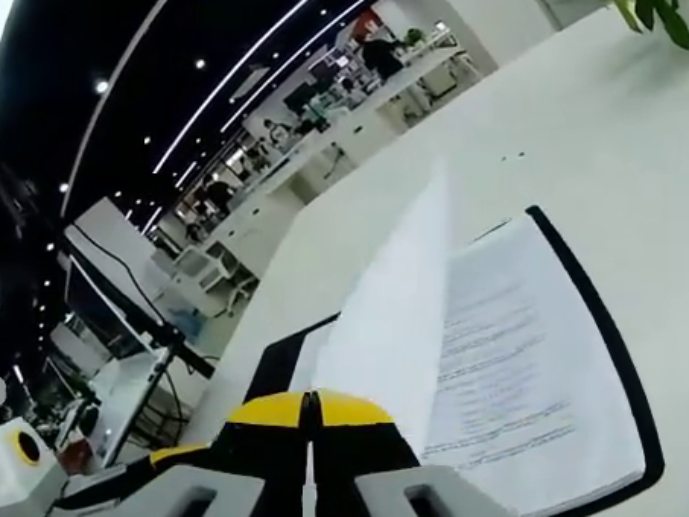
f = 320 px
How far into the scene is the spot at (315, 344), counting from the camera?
0.45 metres
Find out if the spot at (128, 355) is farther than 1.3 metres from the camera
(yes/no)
No
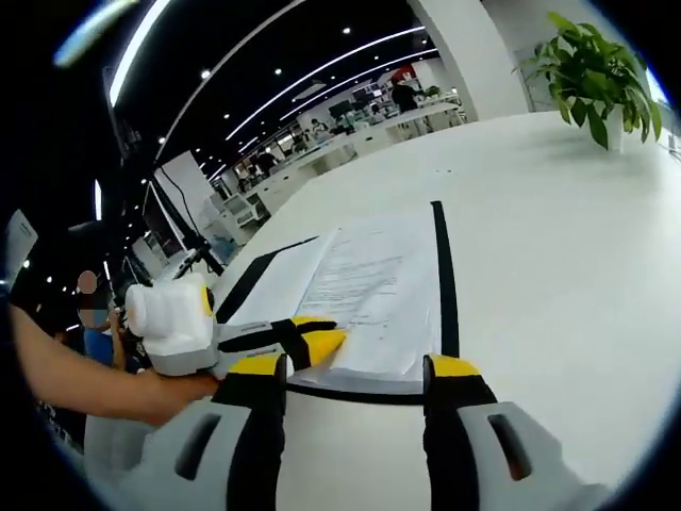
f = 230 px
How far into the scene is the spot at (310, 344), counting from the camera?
0.19 metres
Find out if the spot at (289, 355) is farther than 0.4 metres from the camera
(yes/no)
No
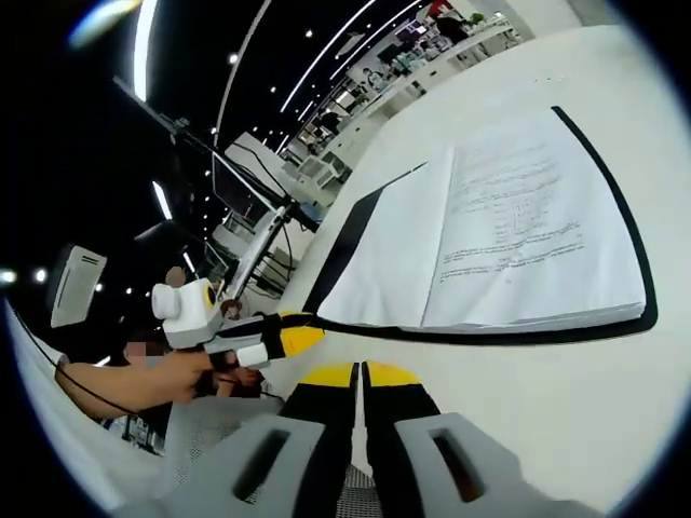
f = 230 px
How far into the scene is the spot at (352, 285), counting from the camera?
0.33 metres
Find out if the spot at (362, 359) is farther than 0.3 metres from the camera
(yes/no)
No
